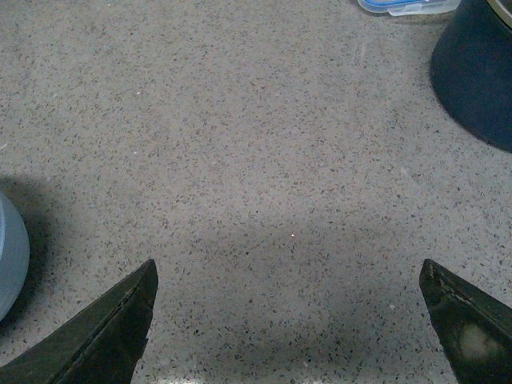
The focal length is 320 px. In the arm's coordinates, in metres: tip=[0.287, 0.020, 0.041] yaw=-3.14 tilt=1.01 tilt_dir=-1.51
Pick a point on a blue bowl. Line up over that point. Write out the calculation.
Blue bowl: at (10, 256)
Spot straight below the gripper: (281, 315)
Offset right in the image ~ -0.153 m
Offset up in the image ~ 0.024 m
Image right, in the arm's axes = (cos(yaw), sin(yaw)) = (cos(-3.14), sin(-3.14)) = (-1.000, -0.002)
Image up, in the arm's axes = (-sin(yaw), cos(yaw)) = (0.002, -1.000)
Move = offset right * image right + offset up * image up = -0.153 * (-1.000, -0.002) + 0.024 * (0.002, -1.000) = (0.153, -0.024) m
Target = tip + move = (0.287, 0.020) + (0.153, -0.024) = (0.440, -0.004) m
Distance to move = sqrt(0.153**2 + (-0.024)**2) = 0.155 m
Lined up before moving (within 0.02 m)? 0.155 >= 0.02, so no
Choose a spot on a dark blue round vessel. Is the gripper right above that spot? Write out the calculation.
Dark blue round vessel: at (479, 72)
Spot straight below the gripper: (281, 315)
Offset right in the image ~ 0.143 m
Offset up in the image ~ 0.158 m
Image right, in the arm's axes = (cos(yaw), sin(yaw)) = (cos(-3.14), sin(-3.14)) = (-1.000, -0.002)
Image up, in the arm's axes = (-sin(yaw), cos(yaw)) = (0.002, -1.000)
Move = offset right * image right + offset up * image up = 0.143 * (-1.000, -0.002) + 0.158 * (0.002, -1.000) = (-0.143, -0.158) m
Target = tip + move = (0.287, 0.020) + (-0.143, -0.158) = (0.144, -0.138) m
Distance to move = sqrt((-0.143)**2 + (-0.158)**2) = 0.213 m
Lined up (within 0.02 m)? 0.213 >= 0.02, so no
